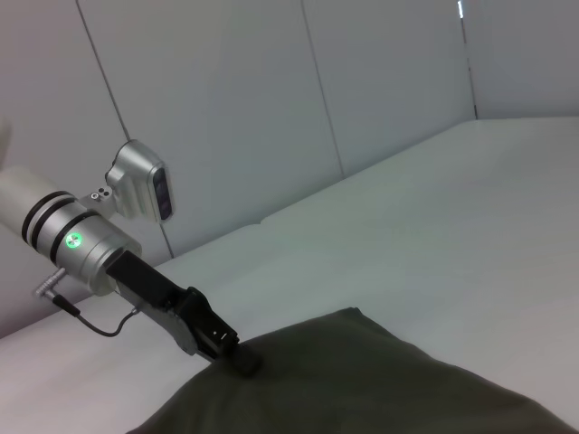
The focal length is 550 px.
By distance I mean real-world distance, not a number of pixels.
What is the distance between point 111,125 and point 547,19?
0.80m

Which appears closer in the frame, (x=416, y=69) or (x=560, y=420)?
(x=560, y=420)

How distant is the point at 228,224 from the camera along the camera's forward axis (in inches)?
39.79

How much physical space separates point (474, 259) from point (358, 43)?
60.5cm

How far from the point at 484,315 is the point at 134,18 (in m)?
0.68

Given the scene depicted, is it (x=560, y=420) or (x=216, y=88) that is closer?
(x=560, y=420)

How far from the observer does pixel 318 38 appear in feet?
3.41

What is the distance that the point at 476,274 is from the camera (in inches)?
23.57

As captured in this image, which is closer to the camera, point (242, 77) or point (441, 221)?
point (441, 221)

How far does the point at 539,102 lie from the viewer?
1.11m

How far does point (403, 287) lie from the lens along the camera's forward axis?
2.027ft

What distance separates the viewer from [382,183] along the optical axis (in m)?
1.00

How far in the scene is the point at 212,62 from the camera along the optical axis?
94.2 cm

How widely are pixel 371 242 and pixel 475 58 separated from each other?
645 millimetres

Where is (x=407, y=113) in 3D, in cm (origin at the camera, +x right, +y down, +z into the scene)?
(24.3, -22.8, 118.1)

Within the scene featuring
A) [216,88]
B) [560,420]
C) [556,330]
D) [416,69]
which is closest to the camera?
[560,420]

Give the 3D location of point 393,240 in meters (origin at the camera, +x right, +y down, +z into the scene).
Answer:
(0.136, 0.028, 0.751)

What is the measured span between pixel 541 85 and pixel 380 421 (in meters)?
0.90

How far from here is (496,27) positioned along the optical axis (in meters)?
1.12

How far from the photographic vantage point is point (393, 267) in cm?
67.2

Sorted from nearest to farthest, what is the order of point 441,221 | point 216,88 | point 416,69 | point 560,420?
1. point 560,420
2. point 441,221
3. point 216,88
4. point 416,69

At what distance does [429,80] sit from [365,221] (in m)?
0.49

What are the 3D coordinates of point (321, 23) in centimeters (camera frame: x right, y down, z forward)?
(5.1, -37.0, 103.6)
